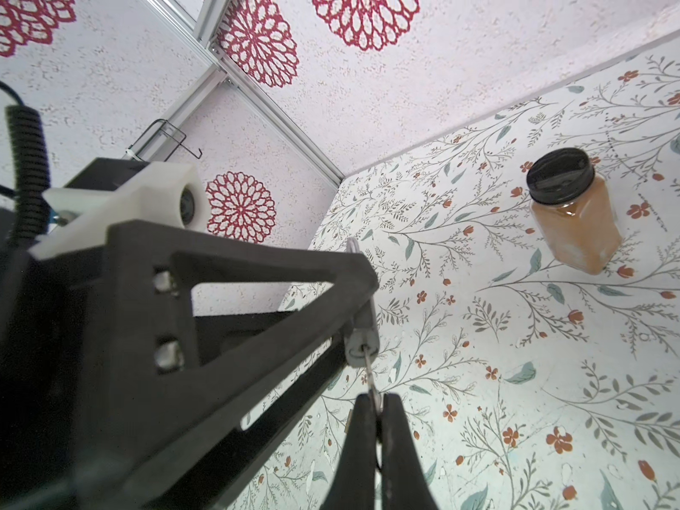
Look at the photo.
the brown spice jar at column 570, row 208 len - 0.108 m
